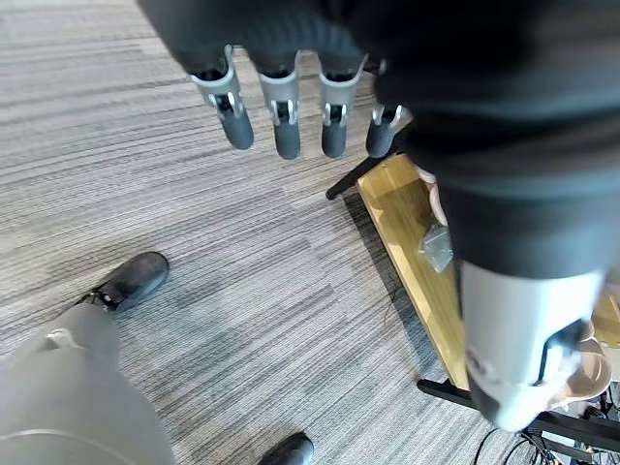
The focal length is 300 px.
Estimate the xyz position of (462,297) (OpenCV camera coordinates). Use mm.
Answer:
(41, 14, 86)

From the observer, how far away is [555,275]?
6.3 centimetres

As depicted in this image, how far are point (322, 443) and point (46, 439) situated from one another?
0.63m

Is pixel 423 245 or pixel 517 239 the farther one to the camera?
pixel 423 245

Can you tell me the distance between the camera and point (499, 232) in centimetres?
6.3

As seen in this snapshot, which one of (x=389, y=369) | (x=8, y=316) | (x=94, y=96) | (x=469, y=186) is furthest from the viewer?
(x=389, y=369)

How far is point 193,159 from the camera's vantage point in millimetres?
649

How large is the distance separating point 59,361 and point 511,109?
11.72 inches

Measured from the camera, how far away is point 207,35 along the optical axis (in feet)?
0.25

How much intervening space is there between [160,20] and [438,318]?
751 millimetres

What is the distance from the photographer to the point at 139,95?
2.066 ft

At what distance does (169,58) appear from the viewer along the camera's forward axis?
675 mm

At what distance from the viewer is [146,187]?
599 millimetres

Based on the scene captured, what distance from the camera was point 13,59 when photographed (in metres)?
0.54

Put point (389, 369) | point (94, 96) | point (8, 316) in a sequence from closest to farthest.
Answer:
point (8, 316), point (94, 96), point (389, 369)

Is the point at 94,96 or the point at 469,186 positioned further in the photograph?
the point at 94,96

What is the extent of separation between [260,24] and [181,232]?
59.9cm

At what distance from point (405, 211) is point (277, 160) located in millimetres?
337

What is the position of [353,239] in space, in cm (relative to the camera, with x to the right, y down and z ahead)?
(9.5, -2.6, 78.9)

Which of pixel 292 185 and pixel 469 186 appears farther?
pixel 292 185

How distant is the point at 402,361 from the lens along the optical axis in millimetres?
778

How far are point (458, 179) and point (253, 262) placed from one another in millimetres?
625

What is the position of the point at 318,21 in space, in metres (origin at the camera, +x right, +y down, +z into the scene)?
(0.000, -0.051, 0.068)
